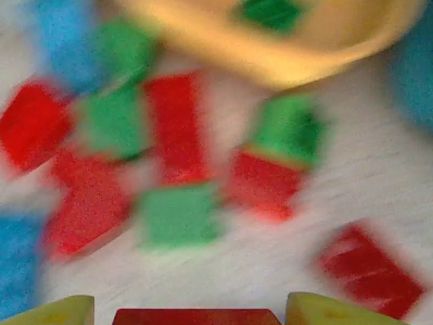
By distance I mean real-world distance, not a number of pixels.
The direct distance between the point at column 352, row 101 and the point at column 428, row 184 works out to 6 cm.
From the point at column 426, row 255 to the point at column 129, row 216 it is 16 cm.
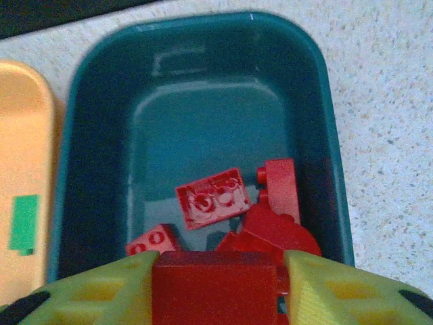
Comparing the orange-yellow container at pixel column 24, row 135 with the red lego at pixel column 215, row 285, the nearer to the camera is the red lego.
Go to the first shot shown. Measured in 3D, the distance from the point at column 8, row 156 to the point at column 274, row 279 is 16 cm.
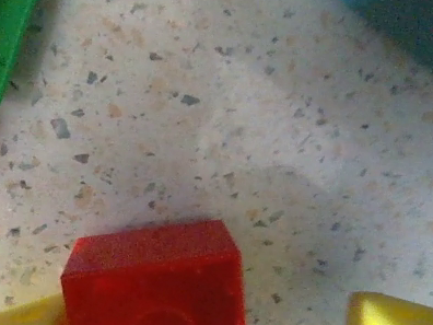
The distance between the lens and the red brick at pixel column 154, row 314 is 8 cm.
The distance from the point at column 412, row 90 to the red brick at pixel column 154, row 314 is 8 cm.
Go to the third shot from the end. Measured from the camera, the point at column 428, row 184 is 25 cm away.
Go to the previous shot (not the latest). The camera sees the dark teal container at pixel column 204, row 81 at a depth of 23 cm.
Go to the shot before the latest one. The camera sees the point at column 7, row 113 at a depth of 24 cm.
